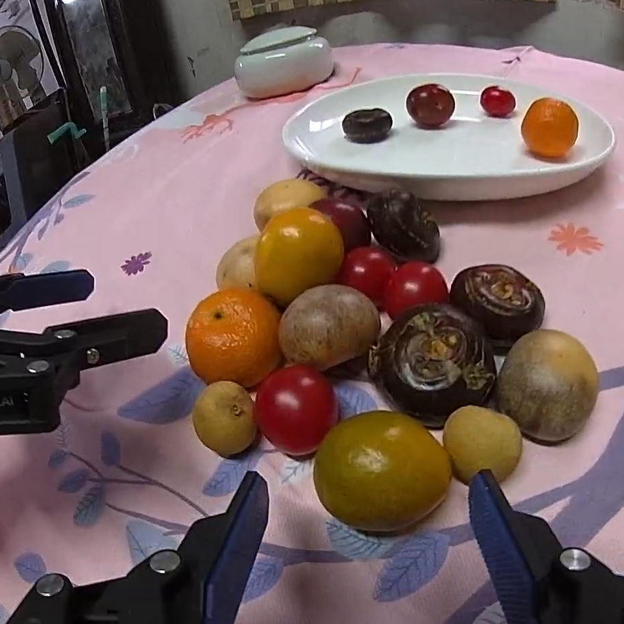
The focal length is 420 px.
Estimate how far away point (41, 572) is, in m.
0.132
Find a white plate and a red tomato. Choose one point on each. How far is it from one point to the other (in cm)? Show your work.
White plate: pixel (445, 162), depth ≈ 26.9 cm
Red tomato: pixel (296, 410), depth ≈ 14.4 cm
Gap across the image ≈ 18.2 cm
Depth gap = 26.9 - 14.4 = 12.5 cm
Straight-line distance = √(gap across the image² + depth gap²) = √(18.2² + 12.5²) = 22.1 cm
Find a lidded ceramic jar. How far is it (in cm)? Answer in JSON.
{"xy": [282, 64], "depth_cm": 41.9}
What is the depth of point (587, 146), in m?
0.253
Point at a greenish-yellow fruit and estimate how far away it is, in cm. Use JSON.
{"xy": [384, 471], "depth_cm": 11.6}
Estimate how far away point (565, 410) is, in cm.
13.2
